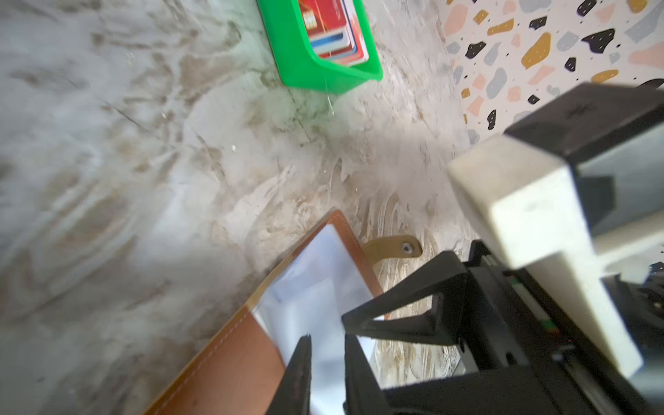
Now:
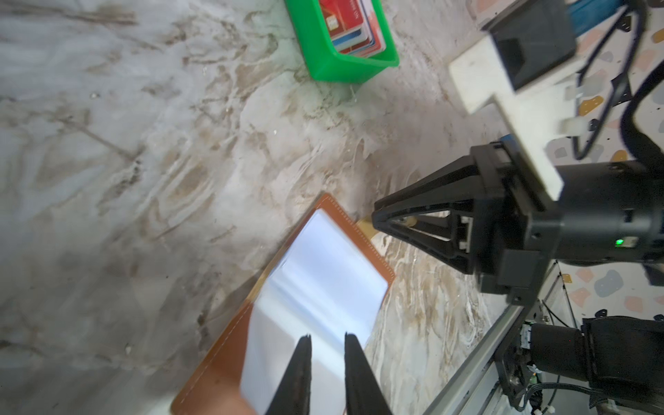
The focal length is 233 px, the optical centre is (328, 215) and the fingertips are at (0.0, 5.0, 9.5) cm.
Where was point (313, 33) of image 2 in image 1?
[288, 30]
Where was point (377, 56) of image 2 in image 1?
[359, 66]
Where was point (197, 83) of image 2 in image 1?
[117, 74]
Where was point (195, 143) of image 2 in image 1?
[109, 161]
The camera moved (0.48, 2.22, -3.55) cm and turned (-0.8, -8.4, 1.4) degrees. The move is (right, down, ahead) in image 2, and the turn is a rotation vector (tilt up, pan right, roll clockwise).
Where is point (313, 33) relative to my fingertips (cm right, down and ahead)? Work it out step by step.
Match in image 1: (288, 30)
Lens distortion: small
Without the rotation = (288, 30) rotated by (0.8, 8.4, -1.4) degrees = (318, 28)
Disparity in x = 318 - 313 = 5 px, too small to triangulate
Depth ~ 19.0 cm
Right of the camera ~ -1.2 cm
Down from the camera ~ -13.9 cm
From the fingertips = (right, down, depth) - fingertips = (-1.2, -13.9, 19.0) - (0.0, 5.0, 9.5) = (-1.2, -18.9, 9.5) cm
Between the fingers? no
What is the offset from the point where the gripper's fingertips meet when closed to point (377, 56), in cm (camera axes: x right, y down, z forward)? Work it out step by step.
Match in image 1: (359, 66)
Lens distortion: small
Without the rotation = (359, 66) rotated by (0.8, 8.4, -1.4) degrees = (391, 56)
Disparity in x = 391 - 377 = 14 px
Pixels from centre = 391 - 328 = 63 px
Depth = (focal length * move right - pixels from centre * move ahead) / disparity = (233 * 0.48 - 63 * (-3.55)) / 14 = (111.84 - (-223.65)) / 14 = 335.49 / 14 = 24.0 cm
Right of the camera ~ 5.0 cm
Down from the camera ~ -15.3 cm
From the fingertips = (right, down, depth) - fingertips = (5.0, -15.3, 24.0) - (0.0, 5.0, 9.5) = (5.0, -20.3, 14.5) cm
Between the fingers? no
